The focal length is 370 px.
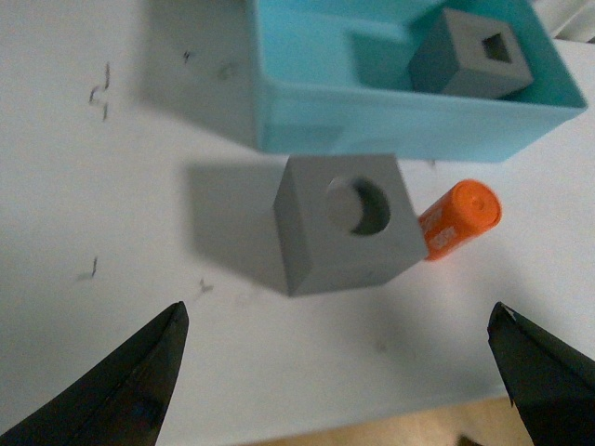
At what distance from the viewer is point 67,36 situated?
1.247 feet

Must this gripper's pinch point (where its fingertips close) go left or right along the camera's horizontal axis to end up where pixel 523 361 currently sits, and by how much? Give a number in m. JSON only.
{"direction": "right", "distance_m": 0.044}

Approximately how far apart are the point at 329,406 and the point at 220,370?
0.090 meters

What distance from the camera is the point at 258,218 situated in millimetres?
343

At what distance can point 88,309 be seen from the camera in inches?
11.07

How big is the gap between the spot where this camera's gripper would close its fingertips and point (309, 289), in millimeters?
201

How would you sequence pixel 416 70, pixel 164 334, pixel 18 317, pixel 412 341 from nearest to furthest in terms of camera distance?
pixel 164 334, pixel 18 317, pixel 412 341, pixel 416 70

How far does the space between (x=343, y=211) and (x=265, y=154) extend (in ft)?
0.411

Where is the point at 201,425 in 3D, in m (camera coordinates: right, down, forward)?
(-0.069, 0.141, 0.265)

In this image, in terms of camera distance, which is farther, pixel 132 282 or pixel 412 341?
pixel 412 341

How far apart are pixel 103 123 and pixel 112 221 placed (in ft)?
0.342

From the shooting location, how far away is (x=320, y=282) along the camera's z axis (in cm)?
28.7

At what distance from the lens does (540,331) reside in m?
0.087

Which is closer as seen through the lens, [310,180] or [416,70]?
[310,180]

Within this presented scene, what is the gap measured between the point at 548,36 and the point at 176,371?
0.482 m

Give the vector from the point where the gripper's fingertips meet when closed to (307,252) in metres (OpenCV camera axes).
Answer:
(-0.002, -0.005, 0.154)

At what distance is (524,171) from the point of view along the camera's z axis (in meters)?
0.451

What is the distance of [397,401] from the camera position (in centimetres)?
30.3

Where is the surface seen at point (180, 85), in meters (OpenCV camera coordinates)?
(-0.122, -0.149, 0.386)

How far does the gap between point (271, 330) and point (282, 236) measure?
0.079 meters

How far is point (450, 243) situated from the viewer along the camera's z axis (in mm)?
325

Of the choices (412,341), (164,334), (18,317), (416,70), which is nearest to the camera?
(164,334)

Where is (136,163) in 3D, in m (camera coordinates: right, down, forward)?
(-0.148, -0.059, 0.340)

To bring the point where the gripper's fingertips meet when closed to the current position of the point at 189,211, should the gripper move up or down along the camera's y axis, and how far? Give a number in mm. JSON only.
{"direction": "up", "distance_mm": 37}

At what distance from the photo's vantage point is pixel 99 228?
1.012ft

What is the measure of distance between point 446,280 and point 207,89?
313mm

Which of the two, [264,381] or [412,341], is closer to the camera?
[264,381]
